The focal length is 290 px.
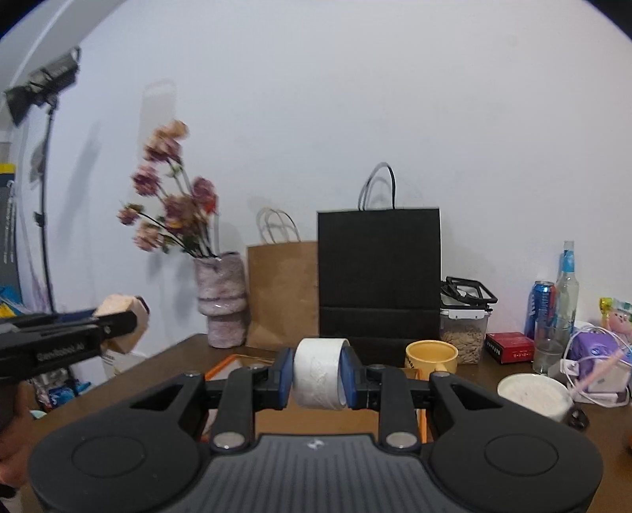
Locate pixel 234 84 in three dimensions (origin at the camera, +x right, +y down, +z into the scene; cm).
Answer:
(-24.5, -59.2, 69.9)

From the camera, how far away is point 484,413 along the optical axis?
0.06m

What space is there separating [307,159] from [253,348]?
0.50m

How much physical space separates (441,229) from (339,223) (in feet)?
0.79

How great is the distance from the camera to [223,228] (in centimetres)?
79.4

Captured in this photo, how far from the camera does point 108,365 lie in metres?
1.14

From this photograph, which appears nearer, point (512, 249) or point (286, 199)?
point (512, 249)

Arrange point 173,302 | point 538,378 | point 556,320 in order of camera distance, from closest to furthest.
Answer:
1. point 538,378
2. point 556,320
3. point 173,302

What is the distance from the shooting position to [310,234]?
0.72 metres

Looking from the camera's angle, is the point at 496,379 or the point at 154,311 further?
the point at 154,311

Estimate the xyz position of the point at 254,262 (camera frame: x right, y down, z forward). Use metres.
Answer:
(-0.162, -0.055, 0.742)

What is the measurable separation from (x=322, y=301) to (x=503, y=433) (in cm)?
57.7

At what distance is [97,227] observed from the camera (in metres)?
1.00

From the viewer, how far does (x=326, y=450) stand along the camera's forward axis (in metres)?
0.05

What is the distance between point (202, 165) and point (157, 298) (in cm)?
49.3

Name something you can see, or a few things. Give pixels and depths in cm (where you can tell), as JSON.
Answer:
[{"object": "orange cardboard box", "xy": [233, 361]}, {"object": "counter", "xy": [493, 365], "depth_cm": 53.2}, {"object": "white bowl", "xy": [534, 397], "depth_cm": 31.6}, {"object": "yellow mug", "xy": [431, 353]}]

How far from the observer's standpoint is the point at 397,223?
0.55 meters

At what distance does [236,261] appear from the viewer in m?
0.73
